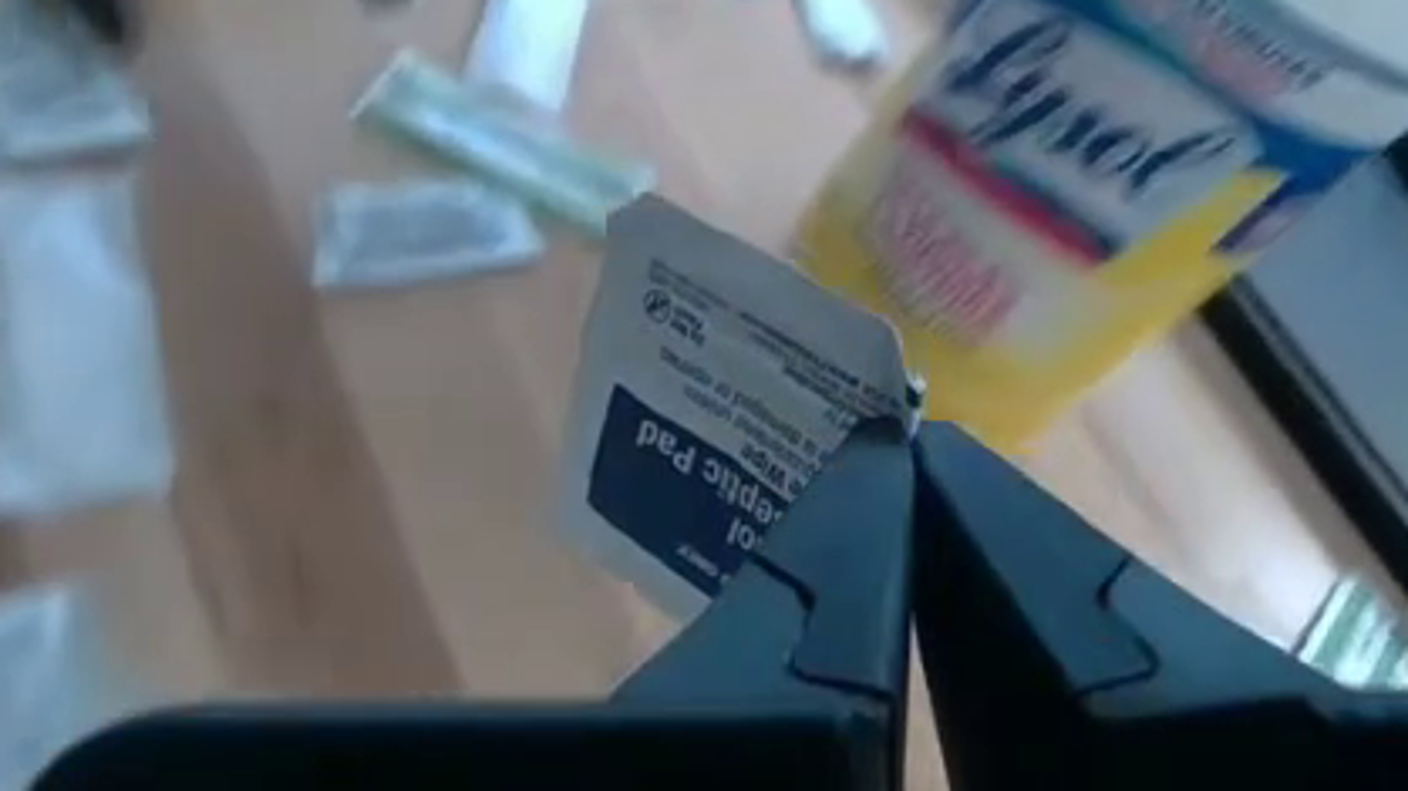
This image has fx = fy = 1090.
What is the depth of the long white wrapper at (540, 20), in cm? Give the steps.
Real size: about 3.3 cm
Edge pixels: (488, 4), (581, 34)
Size in the image = sqrt((581 - 488)^2 + (34 - 4)^2) = 98 px
Depth = focal length * real size / size in the image = 1090 * 3.3 / 98 = 36.7 cm
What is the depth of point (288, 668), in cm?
23.3
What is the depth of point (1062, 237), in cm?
25.9
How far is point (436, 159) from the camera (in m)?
0.33
